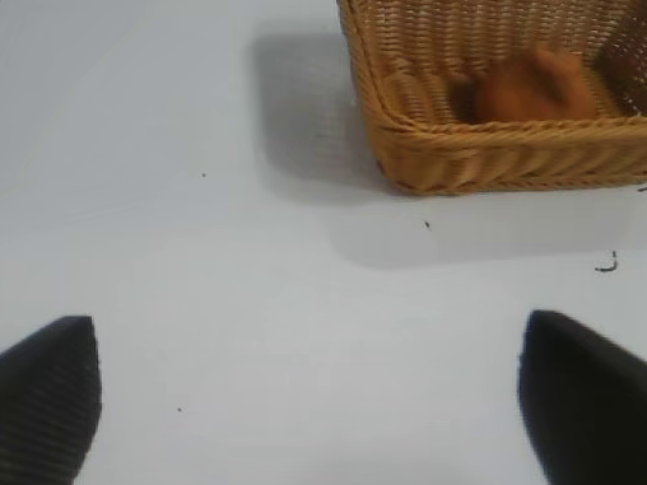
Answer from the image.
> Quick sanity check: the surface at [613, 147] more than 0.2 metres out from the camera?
Yes
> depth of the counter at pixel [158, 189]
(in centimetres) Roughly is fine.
47
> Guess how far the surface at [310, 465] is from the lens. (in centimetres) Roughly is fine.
36
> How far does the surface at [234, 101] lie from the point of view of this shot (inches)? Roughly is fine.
21
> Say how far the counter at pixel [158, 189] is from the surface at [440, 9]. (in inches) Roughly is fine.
10
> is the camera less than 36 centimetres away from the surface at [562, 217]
No
